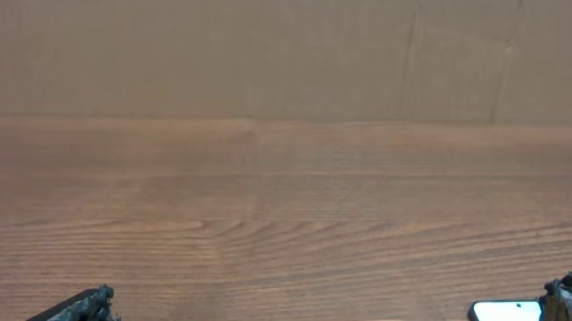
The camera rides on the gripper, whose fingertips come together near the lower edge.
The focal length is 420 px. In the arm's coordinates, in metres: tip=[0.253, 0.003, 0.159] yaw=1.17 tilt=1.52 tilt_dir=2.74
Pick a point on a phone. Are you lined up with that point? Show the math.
Phone: pixel (505, 319)
Going straight down, the gripper lands: below the picture
Offset right in the picture ≈ 0.150 m
Offset up in the picture ≈ 0.143 m
Picture right, in the arm's axes = (cos(yaw), sin(yaw)) = (cos(1.17), sin(1.17)) = (0.390, 0.921)
Picture up, in the arm's axes = (-sin(yaw), cos(yaw)) = (-0.921, 0.390)
Move = offset right · picture right + offset up · picture up = 0.150 · (0.390, 0.921) + 0.143 · (-0.921, 0.390) = (-0.073, 0.194) m
New position = tip + move = (0.253, 0.003) + (-0.073, 0.194) = (0.180, 0.197) m
Distance to move = √((-0.073)² + 0.194²) = 0.207 m
Lined up (within 0.02 m)? 0.207 ≥ 0.02, so no
